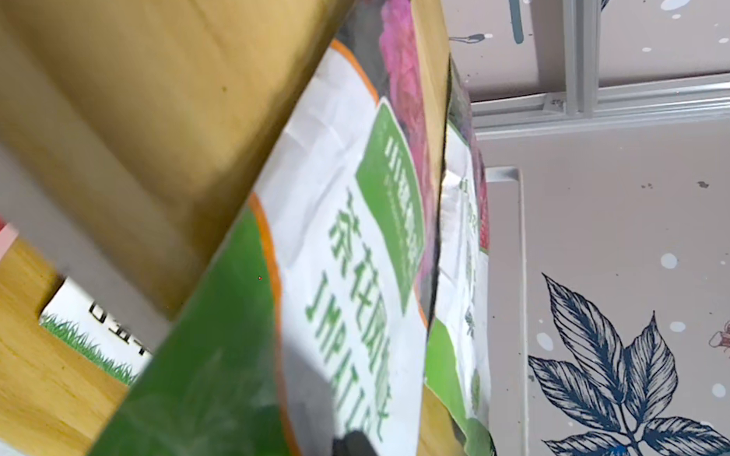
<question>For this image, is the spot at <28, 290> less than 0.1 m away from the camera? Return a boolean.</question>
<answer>False</answer>
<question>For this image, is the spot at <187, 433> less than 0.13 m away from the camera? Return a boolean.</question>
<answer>True</answer>
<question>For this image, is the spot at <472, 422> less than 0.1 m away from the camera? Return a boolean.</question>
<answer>False</answer>
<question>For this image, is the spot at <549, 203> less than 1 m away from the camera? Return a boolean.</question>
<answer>True</answer>
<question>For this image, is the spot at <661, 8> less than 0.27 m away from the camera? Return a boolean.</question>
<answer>False</answer>
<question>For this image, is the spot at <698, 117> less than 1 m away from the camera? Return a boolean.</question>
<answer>True</answer>
